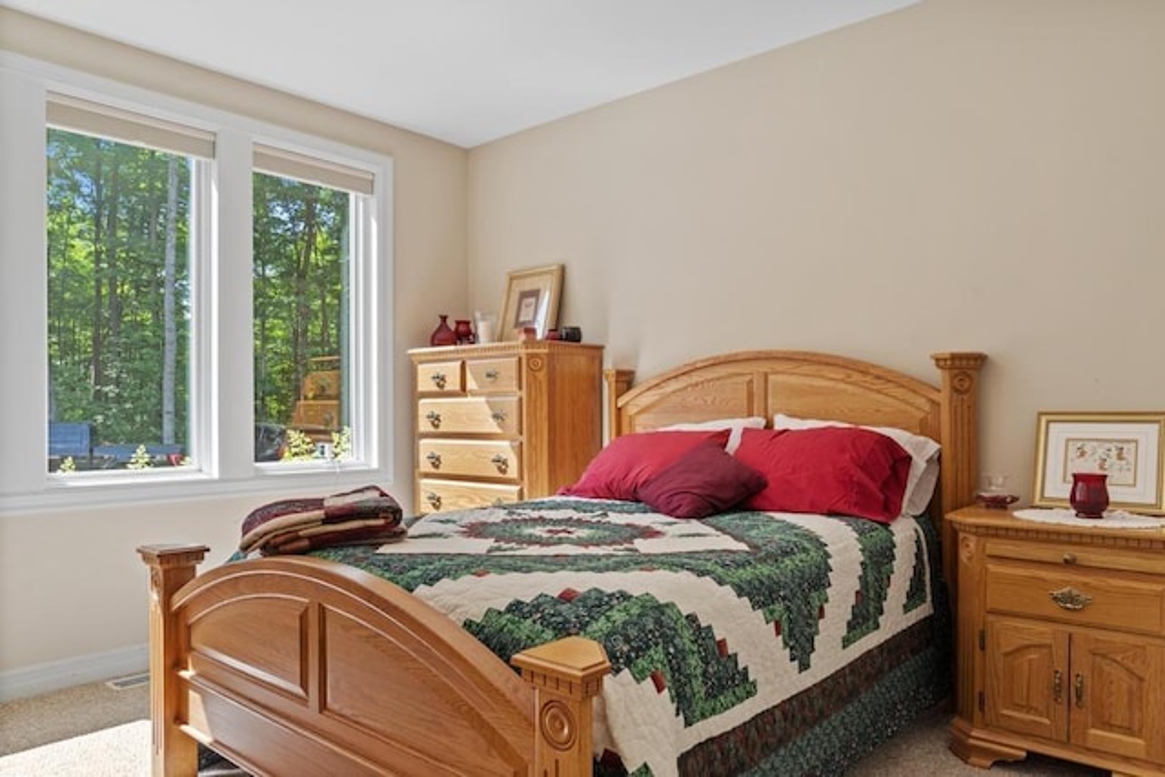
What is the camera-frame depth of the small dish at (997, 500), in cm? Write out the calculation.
Opposite edges: (976, 499), (1017, 501)
True size across the line of sight ~ 13.6 cm
Size in pixels = sqrt((1017 - 976)**2 + (501 - 499)**2) = 41 px
Focal length ~ 830 px
Depth = focal length * true size / size in pixels = 830 * 13.6 / 41 = 275.3 cm
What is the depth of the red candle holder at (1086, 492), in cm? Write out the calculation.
Opposite edges: (1089, 472), (1089, 518)
True size across the line of sight ~ 13.6 cm
Size in pixels = 518 - 472 = 46 px
Depth = focal length * true size / size in pixels = 830 * 13.6 / 46 = 245.4 cm
